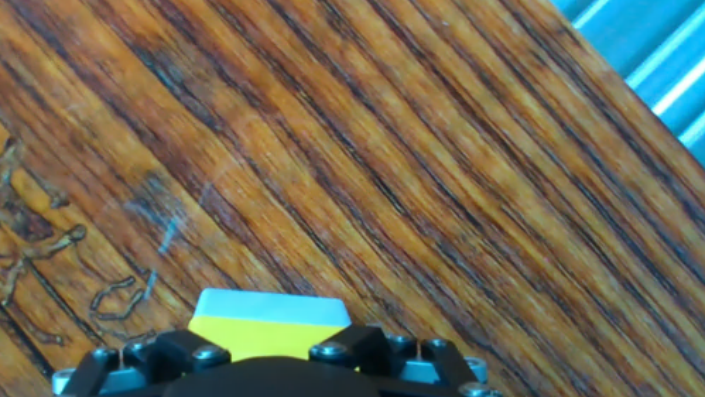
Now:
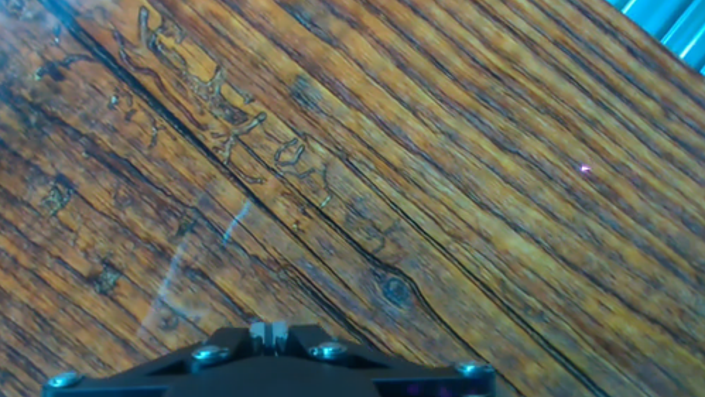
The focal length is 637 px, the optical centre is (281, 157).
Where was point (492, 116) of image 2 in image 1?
[458, 283]
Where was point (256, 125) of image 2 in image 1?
[66, 245]
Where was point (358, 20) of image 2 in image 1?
[261, 95]
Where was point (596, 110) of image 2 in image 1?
[622, 297]
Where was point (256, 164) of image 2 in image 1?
[57, 312]
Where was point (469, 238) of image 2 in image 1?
out of view
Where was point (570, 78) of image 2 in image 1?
[588, 239]
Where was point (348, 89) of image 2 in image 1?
[231, 207]
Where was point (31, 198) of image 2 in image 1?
out of view
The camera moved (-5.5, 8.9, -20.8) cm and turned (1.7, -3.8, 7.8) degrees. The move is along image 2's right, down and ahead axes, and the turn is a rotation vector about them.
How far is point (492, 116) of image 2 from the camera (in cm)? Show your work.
In image 1: (458, 283)
Lens distortion: small
Without the rotation = (458, 283) rotated by (-1.7, 3.8, -7.8) degrees = (523, 277)
Parallax in y = 277 − 116 = 161 px
Pixels from centre = 277 − 157 = 120 px
Depth = (focal length × move down − pixels from centre × move ahead) / parallax = (637 × 8.9 − 120 × (-20.8)) / 161 = (5669.3 − (-2496)) / 161 = 8165.3 / 161 = 50.7 cm
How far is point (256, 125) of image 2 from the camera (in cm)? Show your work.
In image 1: (66, 245)
Lens distortion: small
Without the rotation = (66, 245) rotated by (-1.7, 3.8, -7.8) degrees = (126, 288)
Parallax in y = 288 − 125 = 163 px
Pixels from centre = 288 − 157 = 131 px
Depth = (focal length × move down − pixels from centre × move ahead) / parallax = (637 × 8.9 − 131 × (-20.8)) / 163 = (5669.3 − (-2724.8)) / 163 = 8394.1 / 163 = 51.5 cm
